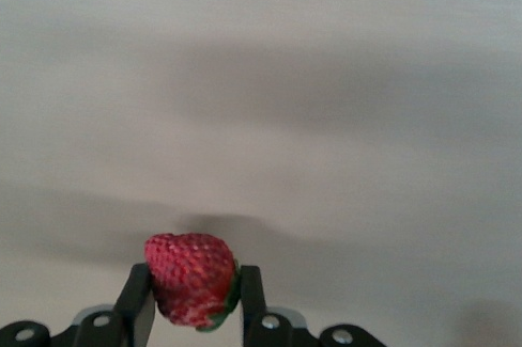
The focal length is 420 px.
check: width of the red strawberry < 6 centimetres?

yes

